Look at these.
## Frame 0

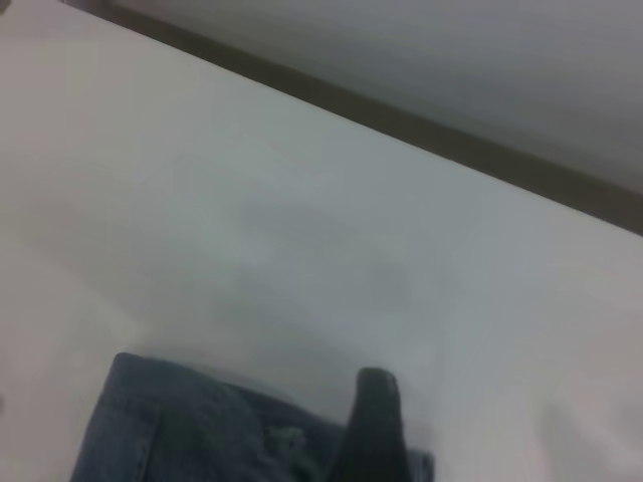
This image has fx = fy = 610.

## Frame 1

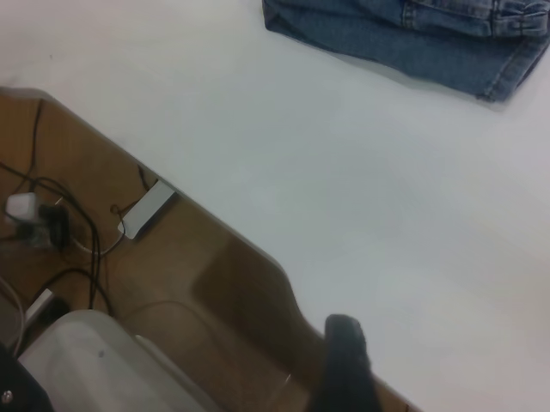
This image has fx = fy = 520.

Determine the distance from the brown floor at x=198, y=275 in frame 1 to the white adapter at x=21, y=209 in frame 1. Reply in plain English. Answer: The brown floor at x=198, y=275 in frame 1 and the white adapter at x=21, y=209 in frame 1 are 61.9 centimetres apart.
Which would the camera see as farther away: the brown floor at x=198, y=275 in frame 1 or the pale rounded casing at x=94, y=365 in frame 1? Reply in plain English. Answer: Of the brown floor at x=198, y=275 in frame 1 and the pale rounded casing at x=94, y=365 in frame 1, the more distant from the viewpoint is the brown floor.
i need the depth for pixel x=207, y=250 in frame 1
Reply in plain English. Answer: The image puts pixel x=207, y=250 in frame 1 at a depth of 164.4 centimetres.
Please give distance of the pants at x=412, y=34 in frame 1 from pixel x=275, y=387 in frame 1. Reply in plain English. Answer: From the pants at x=412, y=34 in frame 1 to pixel x=275, y=387 in frame 1 it is 117.7 centimetres.
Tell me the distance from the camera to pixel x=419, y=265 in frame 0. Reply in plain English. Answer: In camera coordinates, pixel x=419, y=265 in frame 0 has a depth of 44.6 centimetres.
